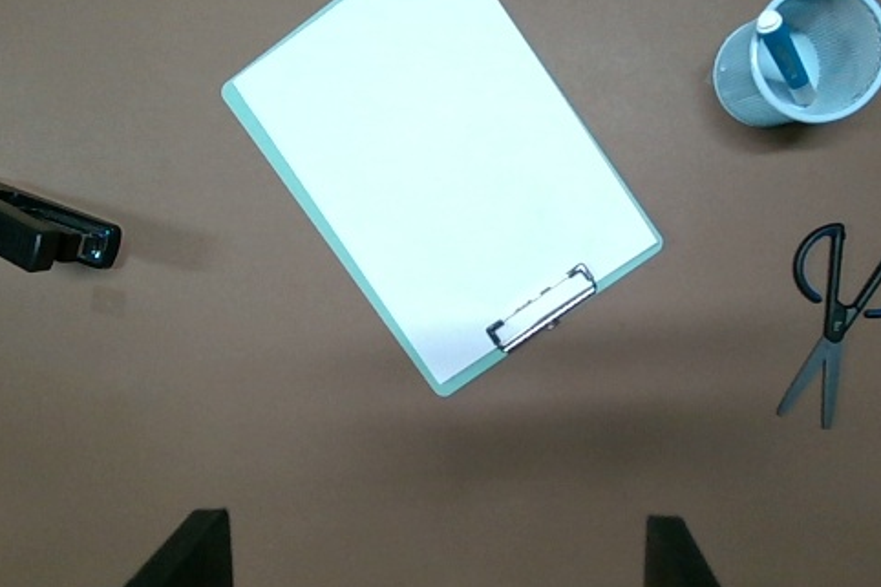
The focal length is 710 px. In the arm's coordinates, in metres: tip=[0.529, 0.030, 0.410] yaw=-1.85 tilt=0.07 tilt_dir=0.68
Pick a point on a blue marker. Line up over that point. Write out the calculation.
Blue marker: at (772, 30)
Going straight down, the gripper lands at: (502, 311)
Gap right in the image ~ 0.171 m
Gap up in the image ~ 0.187 m
Image right, in the arm's axes = (cos(yaw), sin(yaw)) = (cos(-1.85), sin(-1.85)) = (-0.276, -0.961)
Image up, in the arm's axes = (-sin(yaw), cos(yaw)) = (0.961, -0.276)
Move = gap right * image right + gap up * image up = 0.171 * (-0.276, -0.961) + 0.187 * (0.961, -0.276) = (0.133, -0.216) m
New position = tip + move = (0.529, 0.030) + (0.133, -0.216) = (0.662, -0.186) m
Length of the move = sqrt(0.133**2 + (-0.216)**2) = 0.254 m
Lined up to begin with (within 0.02 m)? 0.254 >= 0.02, so no
